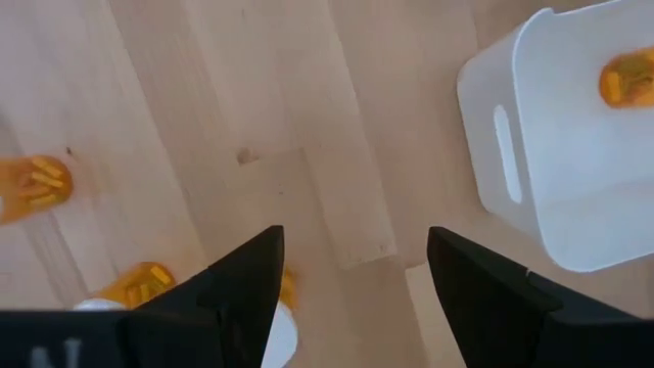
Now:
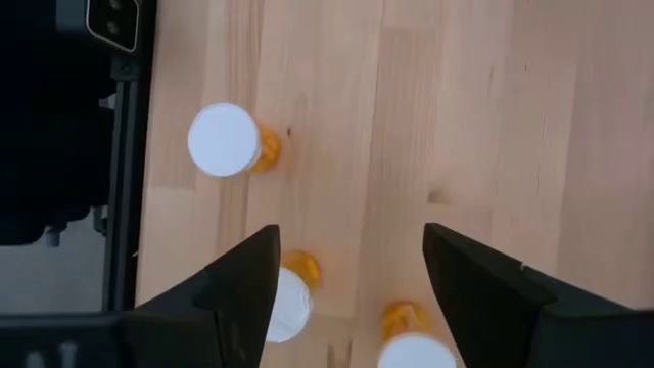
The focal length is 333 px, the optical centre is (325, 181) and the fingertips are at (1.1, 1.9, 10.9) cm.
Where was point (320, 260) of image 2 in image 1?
[166, 265]
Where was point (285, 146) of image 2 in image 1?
[73, 167]
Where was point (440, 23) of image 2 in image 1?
out of view
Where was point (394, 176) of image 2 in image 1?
[197, 153]
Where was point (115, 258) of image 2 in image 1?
out of view
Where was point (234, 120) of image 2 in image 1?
out of view
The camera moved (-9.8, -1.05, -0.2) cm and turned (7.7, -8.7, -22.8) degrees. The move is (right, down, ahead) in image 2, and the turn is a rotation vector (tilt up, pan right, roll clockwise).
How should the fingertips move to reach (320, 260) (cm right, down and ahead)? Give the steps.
In image 1: (166, 265)
Lens distortion: small
Without the rotation = (166, 265) rotated by (-7.7, 8.7, 22.8) degrees = (192, 249)
Disparity in x = 192 - 320 = -128 px
Pixels from centre = 192 - 325 = -133 px
Depth = (focal length * move right - pixels from centre * move ahead) / disparity = (333 * (-9.8) - (-133) * (-0.2)) / (-128) = (-3263.4 - 26.6) / (-128) = -3290 / (-128) = 25.7 cm
Right of the camera = (x - centre x) * depth / focal length = (320 - 325) * 25.7 / 333 = -0.4 cm
Down from the camera = (y - centre y) * depth / focal length = (260 - 181) * 25.7 / 333 = 6.1 cm
From the fingertips = (right, down, depth) - fingertips = (-0.4, 6.1, 25.7) - (1.1, 1.9, 10.9) = (-1.5, 4.2, 14.8) cm
Would closing now pinch that exact spot? no
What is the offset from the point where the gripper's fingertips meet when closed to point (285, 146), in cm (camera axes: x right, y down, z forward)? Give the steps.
In image 1: (73, 167)
Lens distortion: small
Without the rotation = (73, 167) rotated by (-7.7, 8.7, 22.8) degrees = (160, 133)
Disparity in x = 160 - 285 = -125 px
Pixels from centre = 160 - 325 = -165 px
Depth = (focal length * move right - pixels from centre * move ahead) / disparity = (333 * (-9.8) - (-165) * (-0.2)) / (-125) = (-3263.4 - 33) / (-125) = -3296.4 / (-125) = 26.4 cm
Right of the camera = (x - centre x) * depth / focal length = (285 - 325) * 26.4 / 333 = -3.2 cm
Down from the camera = (y - centre y) * depth / focal length = (146 - 181) * 26.4 / 333 = -2.8 cm
From the fingertips = (right, down, depth) - fingertips = (-3.2, -2.8, 26.4) - (1.1, 1.9, 10.9) = (-4.3, -4.7, 15.5) cm
Would closing now pinch that exact spot? no
